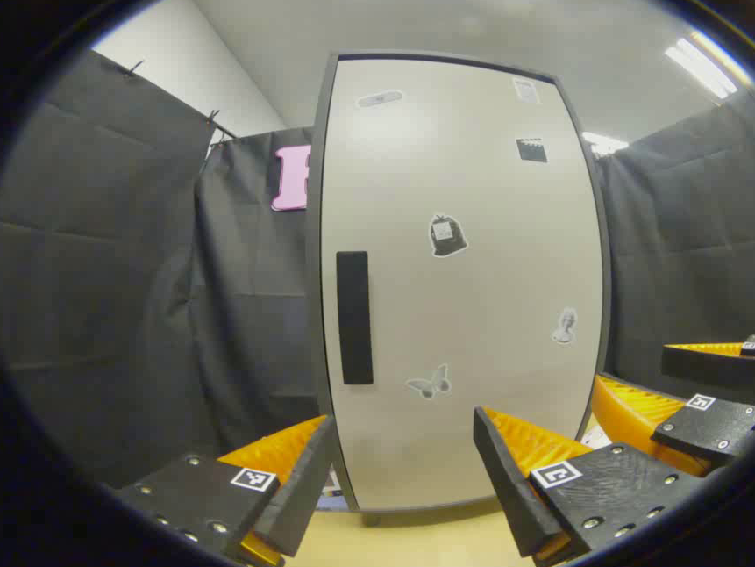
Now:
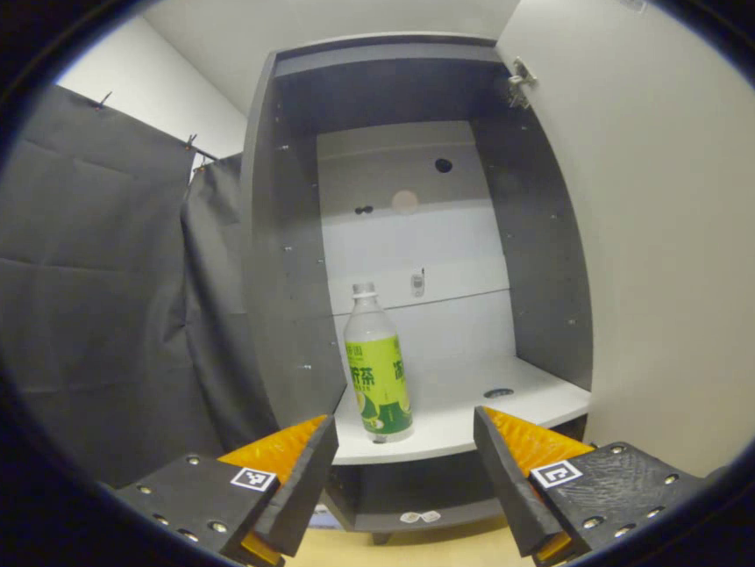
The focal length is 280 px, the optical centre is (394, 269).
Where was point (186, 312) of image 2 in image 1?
[190, 288]
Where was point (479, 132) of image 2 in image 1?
hidden
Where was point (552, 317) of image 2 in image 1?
hidden
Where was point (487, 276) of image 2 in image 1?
hidden
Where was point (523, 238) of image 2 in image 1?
hidden
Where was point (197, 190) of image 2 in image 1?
[213, 165]
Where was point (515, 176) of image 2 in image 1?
hidden
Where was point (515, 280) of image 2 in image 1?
hidden
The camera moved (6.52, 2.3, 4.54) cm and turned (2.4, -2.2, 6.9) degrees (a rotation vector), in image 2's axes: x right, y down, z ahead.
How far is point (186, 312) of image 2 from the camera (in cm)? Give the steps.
In image 1: (190, 288)
Lens distortion: too large to triangulate
Depth ≈ 82.5 cm
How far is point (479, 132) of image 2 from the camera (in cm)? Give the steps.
In image 1: hidden, so can't triangulate
Depth ≈ 53.6 cm
